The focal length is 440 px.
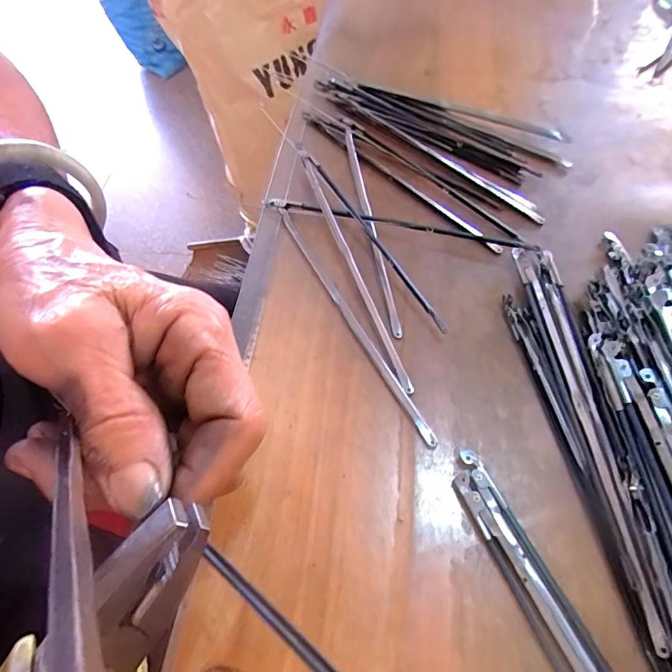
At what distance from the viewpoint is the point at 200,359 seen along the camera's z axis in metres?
0.143

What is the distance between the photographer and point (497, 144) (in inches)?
12.40

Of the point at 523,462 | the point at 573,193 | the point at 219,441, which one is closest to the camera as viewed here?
the point at 219,441

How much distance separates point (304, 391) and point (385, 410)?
4.2 centimetres

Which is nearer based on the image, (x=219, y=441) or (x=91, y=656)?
(x=91, y=656)

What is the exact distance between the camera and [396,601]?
176mm

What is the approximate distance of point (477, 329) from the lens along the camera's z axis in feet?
0.784

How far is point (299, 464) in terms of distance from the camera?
208mm

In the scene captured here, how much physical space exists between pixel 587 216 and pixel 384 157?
0.460 ft

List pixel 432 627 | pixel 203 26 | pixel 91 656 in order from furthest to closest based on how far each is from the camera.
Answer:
pixel 203 26 > pixel 432 627 > pixel 91 656

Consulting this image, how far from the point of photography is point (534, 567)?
0.570 feet

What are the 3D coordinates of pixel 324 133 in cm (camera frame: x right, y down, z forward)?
(-0.9, -15.5, 33.7)

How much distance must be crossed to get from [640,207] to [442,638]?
0.274 meters

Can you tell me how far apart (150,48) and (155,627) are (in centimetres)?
192.0

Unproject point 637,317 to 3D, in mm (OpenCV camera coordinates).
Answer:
(136, -8, 199)

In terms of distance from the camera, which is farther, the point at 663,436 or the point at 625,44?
the point at 625,44

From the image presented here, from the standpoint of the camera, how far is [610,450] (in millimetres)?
185

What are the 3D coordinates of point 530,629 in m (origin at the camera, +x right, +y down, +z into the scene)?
(0.074, 0.111, 0.167)

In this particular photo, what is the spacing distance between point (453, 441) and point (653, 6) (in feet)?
1.628

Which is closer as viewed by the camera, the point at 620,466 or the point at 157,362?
the point at 157,362

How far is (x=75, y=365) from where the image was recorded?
0.130 m

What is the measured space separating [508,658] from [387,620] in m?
0.046

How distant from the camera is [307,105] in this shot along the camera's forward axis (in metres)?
0.342
